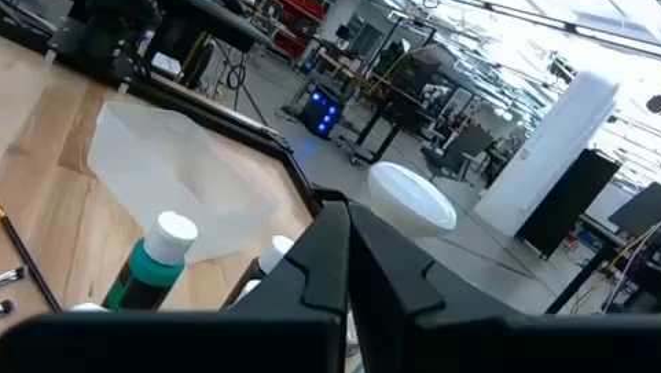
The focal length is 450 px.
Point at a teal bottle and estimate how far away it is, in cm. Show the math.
Position in the image: (150, 271)
Endpoints: (131, 254), (174, 280)
Size in the image = sqrt((174 - 131)**2 + (280 - 254)**2) = 50 px
True size ~ 3.1 cm
Depth = focal length * true size / size in the image = 450 * 3.1 / 50 = 27.9 cm
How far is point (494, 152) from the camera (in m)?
5.281
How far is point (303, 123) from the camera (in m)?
5.312
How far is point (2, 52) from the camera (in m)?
0.577
